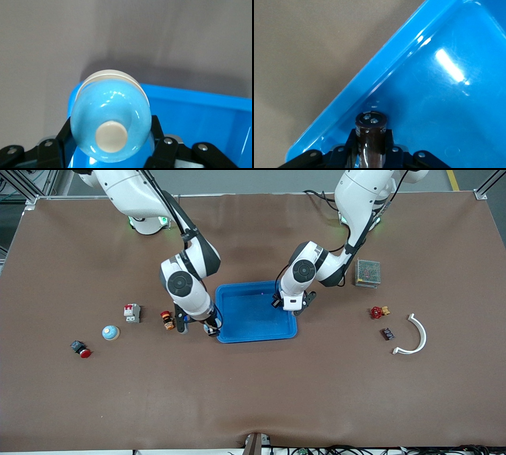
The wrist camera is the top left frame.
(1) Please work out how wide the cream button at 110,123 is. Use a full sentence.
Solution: For the cream button at 110,123, the width is 0.020 metres.
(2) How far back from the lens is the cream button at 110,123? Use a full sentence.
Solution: The cream button at 110,123 sits 0.114 metres from the camera.
